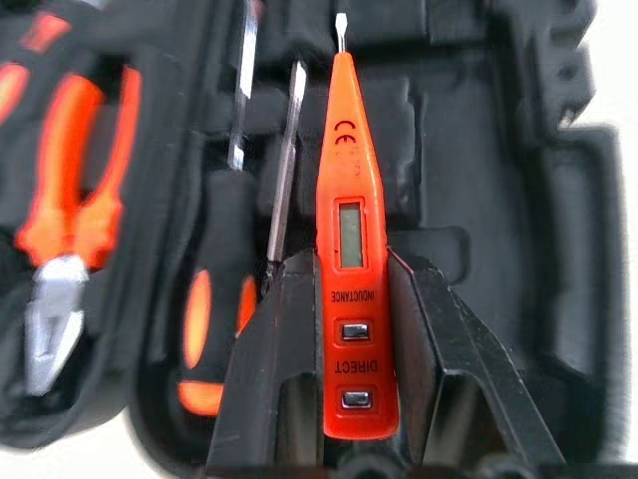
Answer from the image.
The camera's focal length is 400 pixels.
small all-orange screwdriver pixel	x=351, y=249
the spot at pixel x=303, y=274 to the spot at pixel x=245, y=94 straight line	97mm
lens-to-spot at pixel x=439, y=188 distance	132mm
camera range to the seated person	seated person not visible
